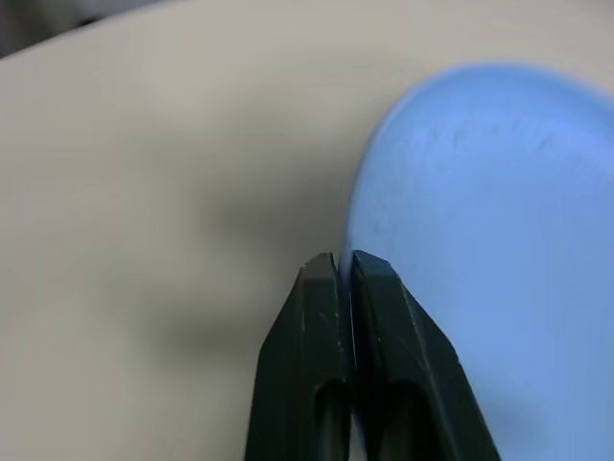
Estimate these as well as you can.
Seen from the camera, the point at 183,252 lies at a depth of 5 in.
The distance of the point at 369,321 from the point at 183,252 is about 3 in.
The camera's distance to the point at 74,315 comes out to 4 in.
Relative to the camera, the point at 369,321 sits at a depth of 3 in.
The Euclidean distance from the point at 193,212 to the point at 74,315 measures 2 in.
The camera is separated from the point at 193,212 by 5 in.
From the lens, the point at 248,197 is about 6 in away.
